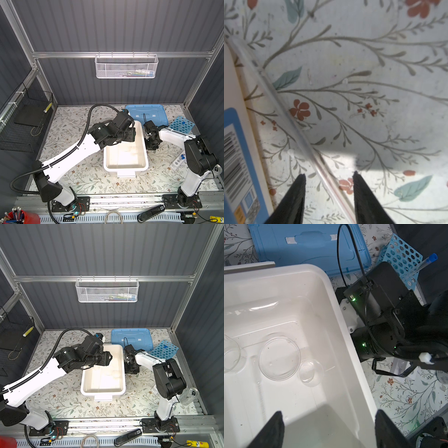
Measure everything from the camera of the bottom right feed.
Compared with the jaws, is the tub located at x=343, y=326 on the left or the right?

right

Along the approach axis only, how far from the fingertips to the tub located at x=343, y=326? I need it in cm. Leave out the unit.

15.0

